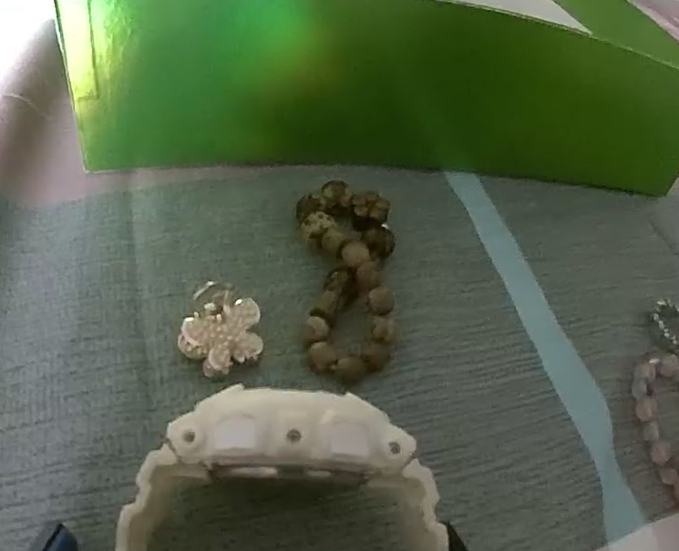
Of the white watch seen at (277,524) and the surface at (430,453), the camera is farther from the surface at (430,453).
The flower brooch seen at (221,341) and the surface at (590,331) sit about 13 centimetres from each other.
From the lens, the green box seen at (383,68) is about 18 centimetres away.
Going straight from the white watch seen at (277,524) to the green box seen at (383,68) covers 15 centimetres.
From the surface at (451,169) to the surface at (336,83) it is 7 centimetres.
Seen from the camera, the surface at (248,458) lies at a depth of 10 centimetres.
From the viewpoint of this photo, the flower brooch seen at (221,341) is 14 centimetres away.
